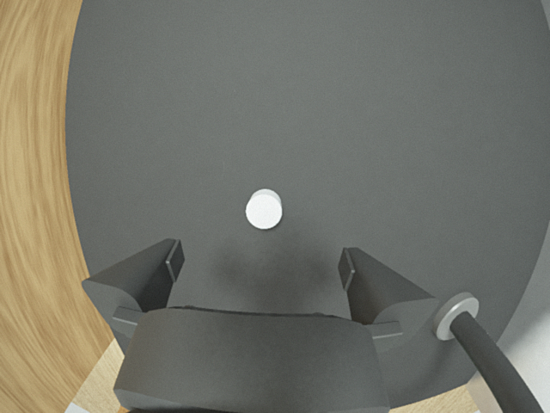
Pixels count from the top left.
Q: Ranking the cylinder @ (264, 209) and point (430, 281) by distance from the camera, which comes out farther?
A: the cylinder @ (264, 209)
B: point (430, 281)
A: B
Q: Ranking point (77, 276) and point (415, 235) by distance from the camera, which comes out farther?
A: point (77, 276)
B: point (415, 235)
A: A
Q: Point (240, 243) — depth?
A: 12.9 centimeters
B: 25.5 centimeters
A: B
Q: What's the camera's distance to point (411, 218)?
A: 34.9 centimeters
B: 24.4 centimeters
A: B
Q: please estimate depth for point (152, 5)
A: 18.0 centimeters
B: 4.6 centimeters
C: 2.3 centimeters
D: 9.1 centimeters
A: A
